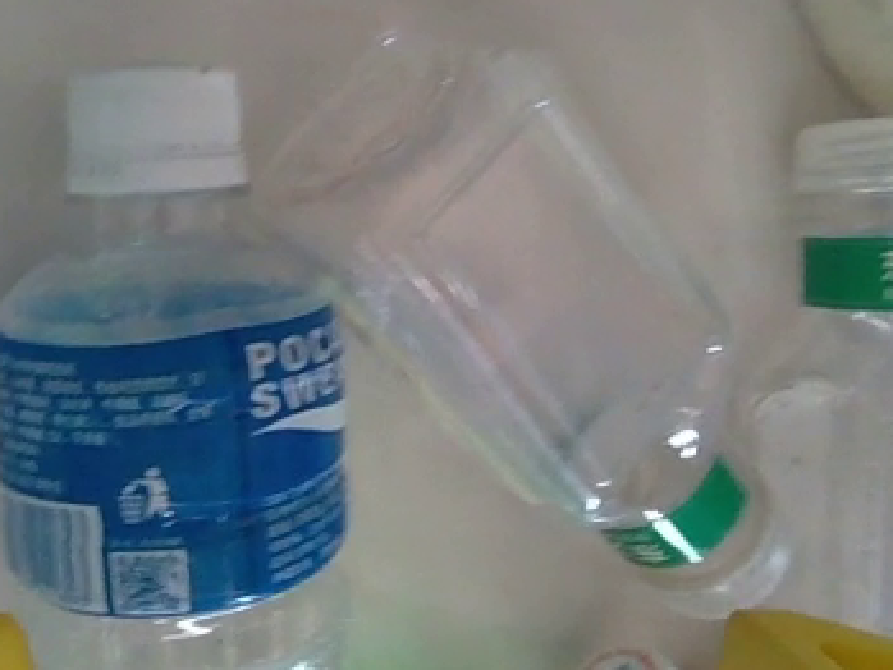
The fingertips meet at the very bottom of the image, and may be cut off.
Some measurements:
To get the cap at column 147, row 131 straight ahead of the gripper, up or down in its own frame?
To aim directly at the cap at column 147, row 131, the end effector must shift, in its own frame, up.
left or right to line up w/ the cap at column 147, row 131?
Measured against the claw, the cap at column 147, row 131 lies left.
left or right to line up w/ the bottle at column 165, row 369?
Measured against the claw, the bottle at column 165, row 369 lies left.
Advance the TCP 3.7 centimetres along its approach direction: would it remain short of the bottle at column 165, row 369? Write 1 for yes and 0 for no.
1
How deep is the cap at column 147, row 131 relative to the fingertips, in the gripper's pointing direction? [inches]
Depth-wise, along the approach, the cap at column 147, row 131 lies in front of the fingers by 4 inches.
